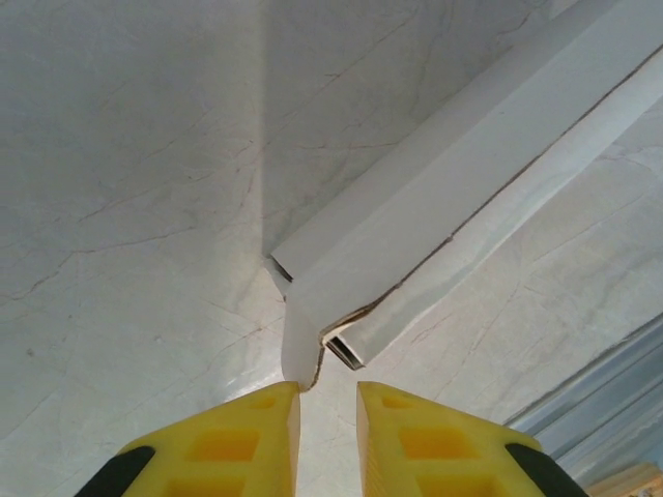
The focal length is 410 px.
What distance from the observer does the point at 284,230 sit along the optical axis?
22.7cm

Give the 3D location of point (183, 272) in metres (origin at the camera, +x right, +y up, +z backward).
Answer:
(-0.075, -0.012, -0.216)

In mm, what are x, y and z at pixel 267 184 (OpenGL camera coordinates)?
(-31, 35, -222)

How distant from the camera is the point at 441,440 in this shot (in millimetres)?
71

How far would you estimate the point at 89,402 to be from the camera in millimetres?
212

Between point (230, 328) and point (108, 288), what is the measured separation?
0.217 feet

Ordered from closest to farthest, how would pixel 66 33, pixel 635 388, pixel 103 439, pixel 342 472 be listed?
1. pixel 66 33
2. pixel 103 439
3. pixel 342 472
4. pixel 635 388

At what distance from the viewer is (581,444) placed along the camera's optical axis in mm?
299

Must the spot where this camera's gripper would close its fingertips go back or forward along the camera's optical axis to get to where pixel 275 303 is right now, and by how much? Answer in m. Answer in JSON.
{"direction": "forward", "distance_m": 0.138}

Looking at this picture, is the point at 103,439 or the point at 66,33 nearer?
the point at 66,33

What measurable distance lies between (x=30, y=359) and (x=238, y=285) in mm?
109

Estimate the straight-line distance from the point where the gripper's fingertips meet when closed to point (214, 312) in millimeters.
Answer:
144

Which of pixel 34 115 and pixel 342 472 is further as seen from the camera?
pixel 342 472

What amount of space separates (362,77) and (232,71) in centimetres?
7.1

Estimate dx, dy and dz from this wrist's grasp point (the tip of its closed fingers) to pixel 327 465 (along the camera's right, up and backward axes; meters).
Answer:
(0.001, -0.099, -0.158)

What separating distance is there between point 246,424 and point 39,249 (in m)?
0.183

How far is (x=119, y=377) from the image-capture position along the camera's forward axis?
0.215 m

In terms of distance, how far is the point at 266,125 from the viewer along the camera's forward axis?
218mm

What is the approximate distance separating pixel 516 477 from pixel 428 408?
21 mm

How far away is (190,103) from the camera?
20.7cm

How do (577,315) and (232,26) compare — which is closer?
(232,26)

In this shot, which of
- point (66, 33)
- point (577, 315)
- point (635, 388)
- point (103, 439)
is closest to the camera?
point (66, 33)

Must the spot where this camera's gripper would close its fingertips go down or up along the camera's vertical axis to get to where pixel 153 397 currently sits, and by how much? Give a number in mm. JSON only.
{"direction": "down", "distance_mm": 45}

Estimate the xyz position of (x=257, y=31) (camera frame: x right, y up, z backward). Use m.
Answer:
(-0.036, 0.114, -0.211)

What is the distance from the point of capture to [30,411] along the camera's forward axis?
20.6 centimetres

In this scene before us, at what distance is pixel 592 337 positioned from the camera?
0.953ft

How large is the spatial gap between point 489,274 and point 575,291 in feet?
0.237
